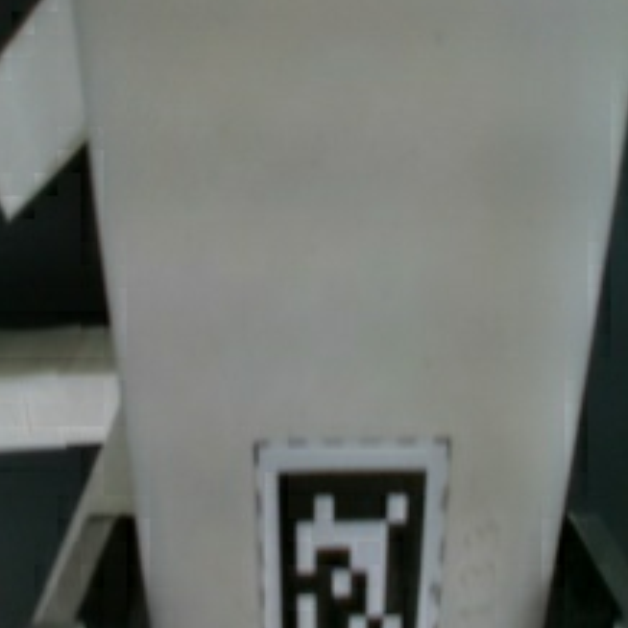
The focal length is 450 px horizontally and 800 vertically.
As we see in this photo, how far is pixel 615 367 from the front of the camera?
260 mm

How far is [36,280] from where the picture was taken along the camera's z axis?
8.89 inches

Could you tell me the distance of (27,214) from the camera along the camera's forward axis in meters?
0.218

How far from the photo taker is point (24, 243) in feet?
0.727

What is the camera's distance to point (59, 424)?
216mm

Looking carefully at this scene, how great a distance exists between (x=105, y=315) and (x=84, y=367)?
0.073 ft

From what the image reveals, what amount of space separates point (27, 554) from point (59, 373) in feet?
0.303

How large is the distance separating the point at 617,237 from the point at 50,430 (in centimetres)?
29.2

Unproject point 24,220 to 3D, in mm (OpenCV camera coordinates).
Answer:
(-139, -25, 219)

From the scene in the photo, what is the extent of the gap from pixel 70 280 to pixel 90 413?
0.041 metres

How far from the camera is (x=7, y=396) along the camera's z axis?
210mm

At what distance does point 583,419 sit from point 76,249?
0.923 ft

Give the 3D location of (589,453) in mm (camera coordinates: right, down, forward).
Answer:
(164, 47, 272)

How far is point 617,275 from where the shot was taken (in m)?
0.247

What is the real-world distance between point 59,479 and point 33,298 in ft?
0.197

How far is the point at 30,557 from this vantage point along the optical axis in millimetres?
262

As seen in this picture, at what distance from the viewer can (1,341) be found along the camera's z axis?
0.221 meters

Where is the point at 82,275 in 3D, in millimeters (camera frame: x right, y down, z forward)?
(-115, -11, 227)

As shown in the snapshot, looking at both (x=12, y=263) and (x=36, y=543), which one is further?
(x=36, y=543)
